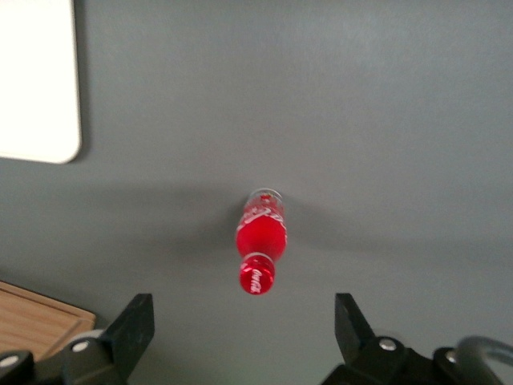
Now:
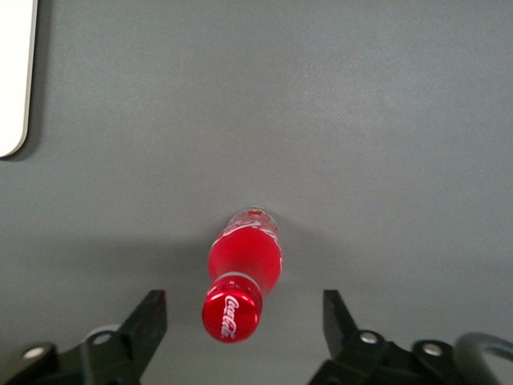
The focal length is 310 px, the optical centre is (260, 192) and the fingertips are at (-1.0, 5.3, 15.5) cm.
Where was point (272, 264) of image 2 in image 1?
[280, 241]
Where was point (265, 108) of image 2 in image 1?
[268, 108]
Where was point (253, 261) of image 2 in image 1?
[267, 242]
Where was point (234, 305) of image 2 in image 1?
[258, 274]
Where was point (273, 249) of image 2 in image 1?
[280, 231]
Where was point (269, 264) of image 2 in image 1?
[278, 242]
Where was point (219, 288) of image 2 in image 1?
[248, 264]
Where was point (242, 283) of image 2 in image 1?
[262, 260]
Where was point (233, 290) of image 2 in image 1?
[257, 266]
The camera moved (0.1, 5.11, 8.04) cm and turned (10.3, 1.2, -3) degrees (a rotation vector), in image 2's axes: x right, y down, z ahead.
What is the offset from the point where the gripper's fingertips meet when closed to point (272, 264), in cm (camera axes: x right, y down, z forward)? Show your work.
In image 1: (280, 241)
Lens distortion: small
Corrected for the turn = (280, 241) rotated by (-10.3, -1.2, 3) degrees = (270, 301)
Shift in y = 301 − 264 = 37 px
Pixels from centre = 301 − 192 = 109 px
Depth = (focal length × move down − pixels from centre × move ahead) ÷ shift = (310 × 5.11 − 109 × 8.04) ÷ 37 = (1584.1 − 876.36) ÷ 37 = 707.74 ÷ 37 = 19.1 cm
Right of the camera = (x − centre x) × depth ÷ focal length = (272 − 260) × 19.1 ÷ 310 = 0.7 cm
Down from the camera = (y − centre y) × depth ÷ focal length = (264 − 192) × 19.1 ÷ 310 = 4.4 cm
Offset = (right, down, depth) − fingertips = (0.7, 4.4, 19.1) − (-1.0, 5.3, 15.5) = (1.7, -0.9, 3.6) cm
Would closing now pinch that exact spot? no
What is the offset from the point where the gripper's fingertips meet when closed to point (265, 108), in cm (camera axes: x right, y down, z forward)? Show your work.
In image 1: (268, 108)
Lens distortion: small
Corrected for the turn = (268, 108) rotated by (-10.3, -1.2, 3) degrees = (264, 166)
Shift in y = 166 − 108 = 58 px
Pixels from centre = 166 − 192 = -26 px
Depth = (focal length × move down − pixels from centre × move ahead) ÷ shift = (310 × 5.11 − (-26) × 8.04) ÷ 58 = (1584.1 − (-209.04)) ÷ 58 = 1793.14 ÷ 58 = 30.9 cm
Right of the camera = (x − centre x) × depth ÷ focal length = (265 − 260) × 30.9 ÷ 310 = 0.5 cm
Down from the camera = (y − centre y) × depth ÷ focal length = (108 − 192) × 30.9 ÷ 310 = -8.4 cm
Offset = (right, down, depth) − fingertips = (0.5, -8.4, 30.9) − (-1.0, 5.3, 15.5) = (1.5, -13.7, 15.4) cm
Would closing now pinch that exact spot? no
